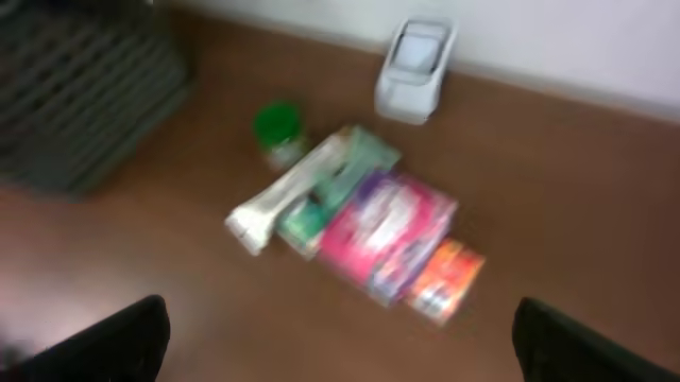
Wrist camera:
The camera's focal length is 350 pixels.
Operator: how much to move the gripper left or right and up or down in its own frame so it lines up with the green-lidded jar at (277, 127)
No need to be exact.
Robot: It's 9 cm to the left and 5 cm down.
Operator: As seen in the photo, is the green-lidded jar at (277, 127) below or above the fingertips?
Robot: In the photo, the green-lidded jar at (277, 127) is above the fingertips.
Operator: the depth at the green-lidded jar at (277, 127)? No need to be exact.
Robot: 50 cm from the camera.
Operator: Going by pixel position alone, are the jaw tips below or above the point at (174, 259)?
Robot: In the image, the jaw tips are below the point at (174, 259).
